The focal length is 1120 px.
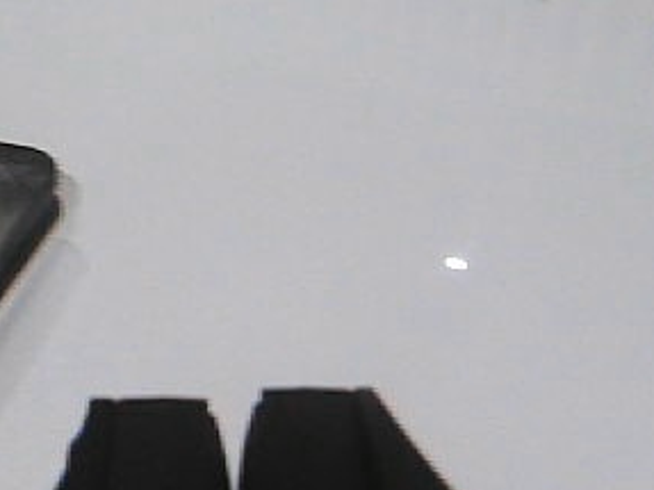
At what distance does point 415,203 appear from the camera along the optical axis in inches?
20.65

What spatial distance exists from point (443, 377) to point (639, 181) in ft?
0.60

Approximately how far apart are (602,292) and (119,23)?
0.33 meters

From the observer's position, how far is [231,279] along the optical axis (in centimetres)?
46.6

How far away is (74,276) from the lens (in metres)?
0.46

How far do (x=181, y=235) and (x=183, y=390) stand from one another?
0.313 ft

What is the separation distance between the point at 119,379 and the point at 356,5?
36.3cm

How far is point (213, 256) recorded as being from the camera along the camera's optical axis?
477 millimetres

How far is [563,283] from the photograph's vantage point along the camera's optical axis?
1.597 feet

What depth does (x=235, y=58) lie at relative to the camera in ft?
2.06

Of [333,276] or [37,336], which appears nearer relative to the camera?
[37,336]

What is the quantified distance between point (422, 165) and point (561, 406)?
0.538 ft

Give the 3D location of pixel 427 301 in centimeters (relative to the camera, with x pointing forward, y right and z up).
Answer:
(46.6, 4.0, -2.3)

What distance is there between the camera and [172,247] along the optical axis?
1.570 ft

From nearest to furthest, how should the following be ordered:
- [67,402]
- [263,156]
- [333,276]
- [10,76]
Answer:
1. [67,402]
2. [333,276]
3. [263,156]
4. [10,76]

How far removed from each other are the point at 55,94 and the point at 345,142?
0.508ft

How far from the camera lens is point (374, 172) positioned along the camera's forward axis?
0.54 m

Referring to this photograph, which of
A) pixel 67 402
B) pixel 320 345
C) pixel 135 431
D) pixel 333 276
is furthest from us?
pixel 333 276

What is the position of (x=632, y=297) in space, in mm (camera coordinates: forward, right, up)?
(482, 124, -21)

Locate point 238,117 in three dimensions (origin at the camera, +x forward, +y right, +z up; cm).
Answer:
(57.4, -4.6, 6.6)

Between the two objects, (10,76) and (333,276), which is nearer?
(333,276)

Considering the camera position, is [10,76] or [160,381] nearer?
[160,381]

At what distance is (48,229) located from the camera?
0.44m
